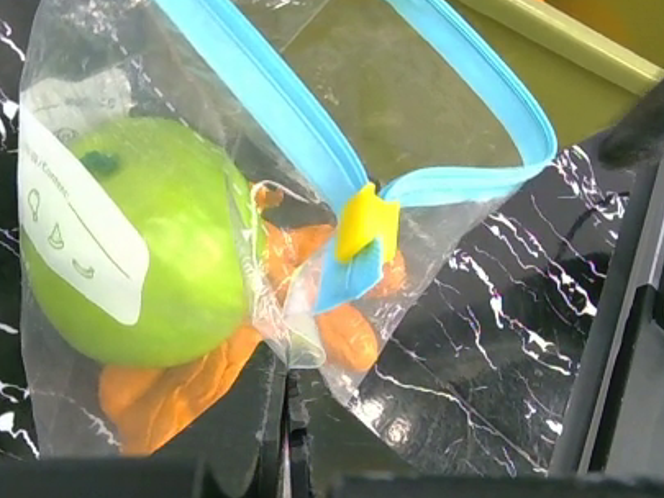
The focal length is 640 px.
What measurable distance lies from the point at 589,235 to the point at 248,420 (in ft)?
1.526

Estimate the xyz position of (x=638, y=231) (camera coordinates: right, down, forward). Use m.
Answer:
(0.257, -0.014, 0.550)

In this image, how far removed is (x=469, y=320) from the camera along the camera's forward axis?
40.6cm

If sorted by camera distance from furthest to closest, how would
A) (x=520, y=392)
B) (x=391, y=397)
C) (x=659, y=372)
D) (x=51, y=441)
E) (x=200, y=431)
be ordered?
(x=659, y=372), (x=520, y=392), (x=391, y=397), (x=51, y=441), (x=200, y=431)

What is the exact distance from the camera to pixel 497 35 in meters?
0.261

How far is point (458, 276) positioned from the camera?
0.415 metres

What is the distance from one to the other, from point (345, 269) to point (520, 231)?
1.213ft

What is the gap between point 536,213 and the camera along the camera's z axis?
48.4 cm

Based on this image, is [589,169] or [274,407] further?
[589,169]

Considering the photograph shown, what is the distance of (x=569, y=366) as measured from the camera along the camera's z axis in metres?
0.439

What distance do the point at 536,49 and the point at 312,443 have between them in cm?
22.4

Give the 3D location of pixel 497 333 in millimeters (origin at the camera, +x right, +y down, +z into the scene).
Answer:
(106, 55, 414)

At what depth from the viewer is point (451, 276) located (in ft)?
1.349

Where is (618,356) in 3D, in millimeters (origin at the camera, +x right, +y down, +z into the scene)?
(211, 79, 476)

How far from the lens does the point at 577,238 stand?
0.500 m

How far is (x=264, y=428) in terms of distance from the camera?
3.74 inches

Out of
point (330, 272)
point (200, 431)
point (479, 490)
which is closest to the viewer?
point (479, 490)

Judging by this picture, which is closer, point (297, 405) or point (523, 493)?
point (523, 493)

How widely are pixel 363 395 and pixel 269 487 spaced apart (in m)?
0.270

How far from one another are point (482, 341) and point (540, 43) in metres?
0.200

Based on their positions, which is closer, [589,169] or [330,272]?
[330,272]

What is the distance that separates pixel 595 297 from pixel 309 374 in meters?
0.410

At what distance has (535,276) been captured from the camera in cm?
45.6
